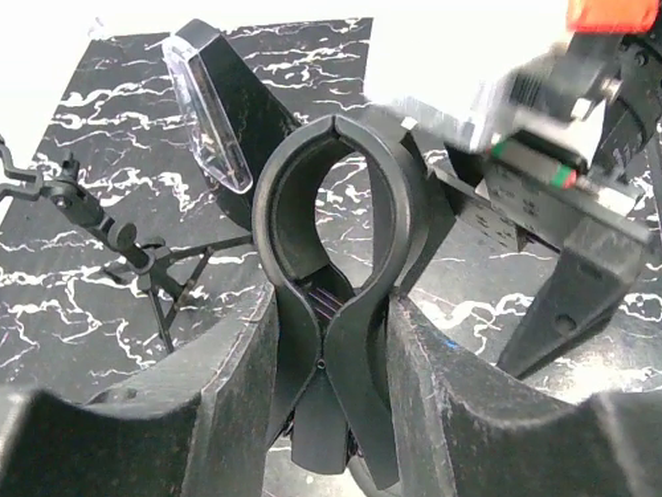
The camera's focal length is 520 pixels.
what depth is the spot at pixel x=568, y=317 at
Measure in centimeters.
Around 18.2 cm.
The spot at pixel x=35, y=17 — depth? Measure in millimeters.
Around 661 mm.
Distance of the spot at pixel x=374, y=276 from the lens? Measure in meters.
Around 0.137 m.
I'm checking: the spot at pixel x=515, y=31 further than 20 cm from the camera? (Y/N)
N.
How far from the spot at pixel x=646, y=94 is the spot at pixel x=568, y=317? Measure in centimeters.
Around 9.0 cm.
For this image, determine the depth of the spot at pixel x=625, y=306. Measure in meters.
Around 0.431 m.
